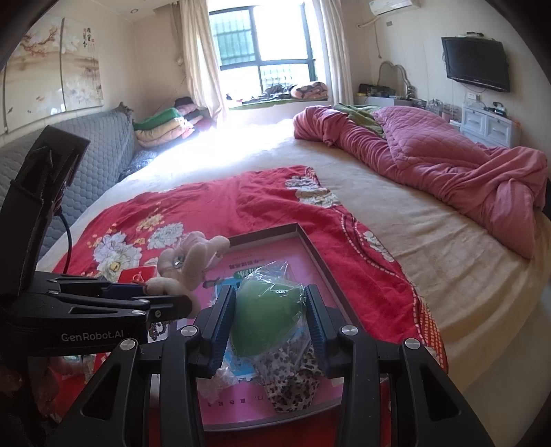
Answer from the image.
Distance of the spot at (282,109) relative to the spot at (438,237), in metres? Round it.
The distance is about 2.8 m.
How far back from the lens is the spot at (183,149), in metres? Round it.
It's roughly 1.4 m from the lens.
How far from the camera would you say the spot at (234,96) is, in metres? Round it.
Its depth is about 2.8 m.
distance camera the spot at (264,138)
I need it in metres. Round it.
1.2 m.
